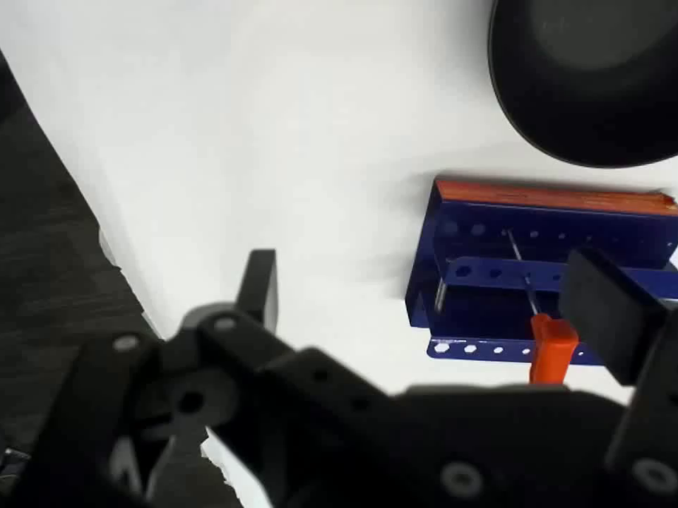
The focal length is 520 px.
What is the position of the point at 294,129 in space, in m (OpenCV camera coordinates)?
(-0.033, -0.091, 0.377)

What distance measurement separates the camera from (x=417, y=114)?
371 mm

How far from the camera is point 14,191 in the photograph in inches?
50.77

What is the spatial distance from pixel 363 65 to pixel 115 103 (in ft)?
0.58

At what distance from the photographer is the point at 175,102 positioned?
36.6 cm

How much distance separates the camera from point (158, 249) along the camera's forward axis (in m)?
0.43

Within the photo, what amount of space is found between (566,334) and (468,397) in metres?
0.23

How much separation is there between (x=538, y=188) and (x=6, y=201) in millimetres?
1347

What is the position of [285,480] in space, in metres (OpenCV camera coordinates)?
(-0.010, 0.042, 0.097)

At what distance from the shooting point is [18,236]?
136.1cm

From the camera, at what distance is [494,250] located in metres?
0.38

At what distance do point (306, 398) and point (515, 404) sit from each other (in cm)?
3.8

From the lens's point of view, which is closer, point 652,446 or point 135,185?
point 652,446

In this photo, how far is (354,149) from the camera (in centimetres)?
38.6

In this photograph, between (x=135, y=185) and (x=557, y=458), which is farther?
(x=135, y=185)

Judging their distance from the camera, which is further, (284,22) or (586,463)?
(284,22)

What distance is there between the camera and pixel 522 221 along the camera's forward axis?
1.268 ft
